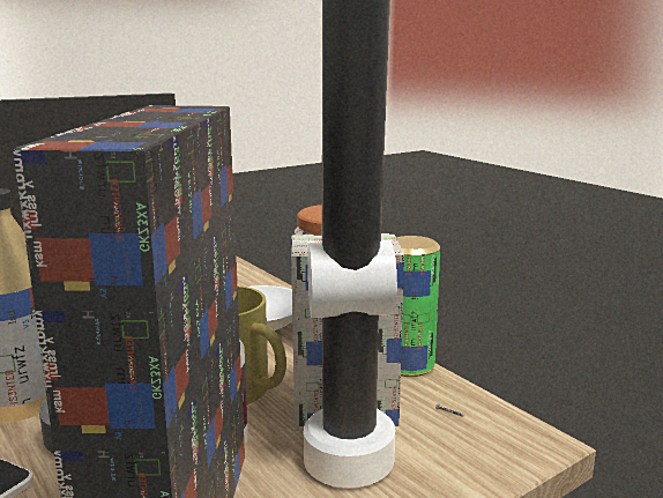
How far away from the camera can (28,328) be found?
59.0 cm

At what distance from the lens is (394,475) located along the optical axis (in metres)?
0.52

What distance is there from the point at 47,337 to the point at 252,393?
329mm

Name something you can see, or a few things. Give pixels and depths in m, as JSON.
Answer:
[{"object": "bottle", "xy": [1, 311], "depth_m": 0.574}, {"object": "can", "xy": [419, 304], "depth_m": 0.642}, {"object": "box", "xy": [139, 335], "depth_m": 0.312}]

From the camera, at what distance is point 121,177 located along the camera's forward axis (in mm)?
290

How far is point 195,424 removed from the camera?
0.38 m

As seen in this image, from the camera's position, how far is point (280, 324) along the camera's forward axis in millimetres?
749

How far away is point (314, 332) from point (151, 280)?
265 millimetres

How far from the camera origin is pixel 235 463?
1.653 feet

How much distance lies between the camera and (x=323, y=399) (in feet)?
1.68

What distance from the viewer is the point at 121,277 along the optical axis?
0.997ft

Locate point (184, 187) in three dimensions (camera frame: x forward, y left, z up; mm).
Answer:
(349, 76, 32)

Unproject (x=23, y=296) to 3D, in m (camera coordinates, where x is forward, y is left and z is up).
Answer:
(0.580, 0.258, -0.040)
